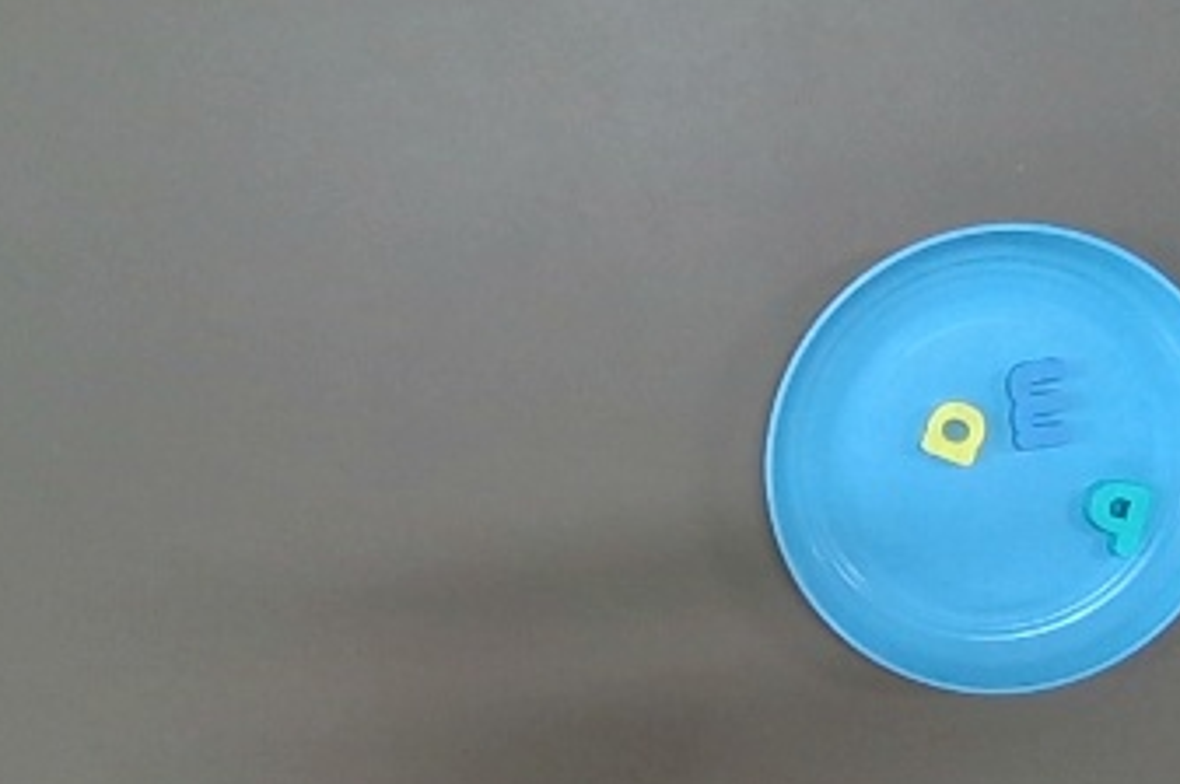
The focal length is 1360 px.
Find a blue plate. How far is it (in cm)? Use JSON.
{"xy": [1010, 425], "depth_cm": 57.2}
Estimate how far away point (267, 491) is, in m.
0.585
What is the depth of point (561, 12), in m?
0.553
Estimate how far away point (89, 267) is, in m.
0.571
